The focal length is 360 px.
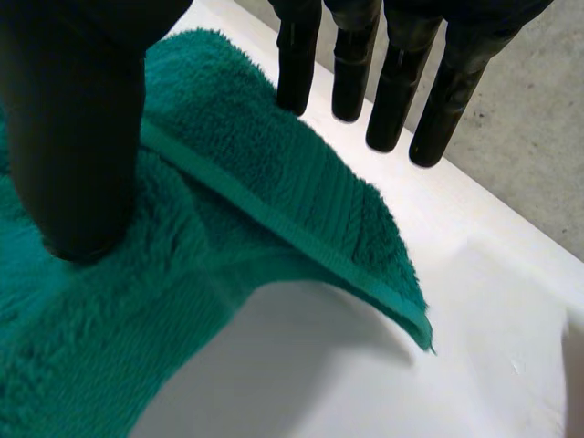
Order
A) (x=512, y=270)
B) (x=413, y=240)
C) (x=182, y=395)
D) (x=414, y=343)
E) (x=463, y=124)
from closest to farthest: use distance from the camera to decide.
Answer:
(x=182, y=395) < (x=414, y=343) < (x=413, y=240) < (x=512, y=270) < (x=463, y=124)

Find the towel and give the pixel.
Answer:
(255, 192)

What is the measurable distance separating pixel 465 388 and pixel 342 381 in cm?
7.5

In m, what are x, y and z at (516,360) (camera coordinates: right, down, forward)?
(0.139, 0.089, 0.218)

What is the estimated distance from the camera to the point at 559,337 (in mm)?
269

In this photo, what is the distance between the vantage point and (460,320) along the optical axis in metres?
0.222

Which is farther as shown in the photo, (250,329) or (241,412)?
(250,329)

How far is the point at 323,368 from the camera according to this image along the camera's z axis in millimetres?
150

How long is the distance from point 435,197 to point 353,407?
288 millimetres

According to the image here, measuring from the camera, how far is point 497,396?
0.610 ft

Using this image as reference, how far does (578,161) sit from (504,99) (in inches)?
4.87

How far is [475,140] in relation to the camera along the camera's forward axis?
530mm

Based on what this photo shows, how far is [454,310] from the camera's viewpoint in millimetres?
228

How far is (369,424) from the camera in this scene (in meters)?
0.140

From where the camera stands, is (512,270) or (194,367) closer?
(194,367)

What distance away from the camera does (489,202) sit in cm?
48.2

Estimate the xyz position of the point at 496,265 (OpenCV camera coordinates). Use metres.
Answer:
(0.184, 0.044, 0.316)
